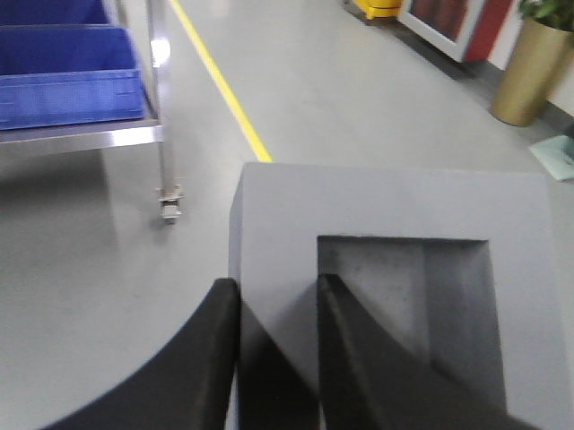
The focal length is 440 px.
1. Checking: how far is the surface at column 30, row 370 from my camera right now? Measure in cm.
112.8 cm
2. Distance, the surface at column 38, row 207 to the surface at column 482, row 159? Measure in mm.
1908 mm
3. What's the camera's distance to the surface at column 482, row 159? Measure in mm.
2128 mm
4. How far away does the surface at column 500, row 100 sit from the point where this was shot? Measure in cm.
241.2 cm
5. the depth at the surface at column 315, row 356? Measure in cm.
11.9 cm
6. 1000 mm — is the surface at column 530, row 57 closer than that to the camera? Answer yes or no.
No
